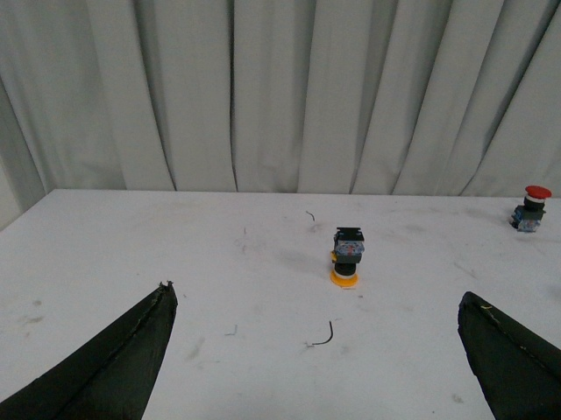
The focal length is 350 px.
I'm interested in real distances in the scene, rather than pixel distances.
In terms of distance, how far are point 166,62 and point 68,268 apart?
0.342m

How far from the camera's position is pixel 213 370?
35.9 centimetres

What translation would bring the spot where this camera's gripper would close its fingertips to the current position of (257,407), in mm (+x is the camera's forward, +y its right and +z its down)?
(226, -32, 161)

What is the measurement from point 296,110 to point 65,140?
1.378 ft

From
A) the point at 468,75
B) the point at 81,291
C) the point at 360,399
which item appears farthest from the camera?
the point at 468,75

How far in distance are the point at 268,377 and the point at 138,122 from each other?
0.469m

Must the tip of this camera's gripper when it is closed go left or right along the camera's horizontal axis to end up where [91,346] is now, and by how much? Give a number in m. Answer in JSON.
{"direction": "left", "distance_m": 0.048}

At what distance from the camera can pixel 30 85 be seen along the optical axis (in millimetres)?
562

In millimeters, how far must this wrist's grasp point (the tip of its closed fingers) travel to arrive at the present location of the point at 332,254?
366

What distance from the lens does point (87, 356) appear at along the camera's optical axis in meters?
0.069

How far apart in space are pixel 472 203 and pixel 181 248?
564mm

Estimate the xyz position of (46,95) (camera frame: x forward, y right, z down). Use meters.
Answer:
(0.572, -0.388, -0.197)

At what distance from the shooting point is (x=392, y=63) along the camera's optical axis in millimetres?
542

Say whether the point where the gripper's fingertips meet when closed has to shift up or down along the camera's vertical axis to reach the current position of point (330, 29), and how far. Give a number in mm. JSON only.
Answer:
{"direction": "up", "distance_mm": 295}

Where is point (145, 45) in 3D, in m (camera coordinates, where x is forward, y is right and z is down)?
(0.538, -0.210, -0.264)

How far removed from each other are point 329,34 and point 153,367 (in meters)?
0.537

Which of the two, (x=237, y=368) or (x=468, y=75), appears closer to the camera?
(x=237, y=368)

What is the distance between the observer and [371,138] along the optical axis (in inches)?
24.49

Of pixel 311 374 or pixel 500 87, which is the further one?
pixel 500 87

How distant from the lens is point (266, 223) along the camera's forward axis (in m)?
0.607

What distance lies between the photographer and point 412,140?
62.3 cm

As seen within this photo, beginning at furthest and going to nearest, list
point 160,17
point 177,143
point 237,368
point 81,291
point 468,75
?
1. point 177,143
2. point 468,75
3. point 160,17
4. point 81,291
5. point 237,368

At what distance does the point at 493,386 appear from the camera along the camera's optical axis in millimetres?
85

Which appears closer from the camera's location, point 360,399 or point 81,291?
point 360,399

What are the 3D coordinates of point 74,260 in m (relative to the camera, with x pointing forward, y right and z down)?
(0.508, -0.303, 0.067)

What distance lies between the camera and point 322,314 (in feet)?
1.413

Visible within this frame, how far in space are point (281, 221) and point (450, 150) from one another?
331 millimetres
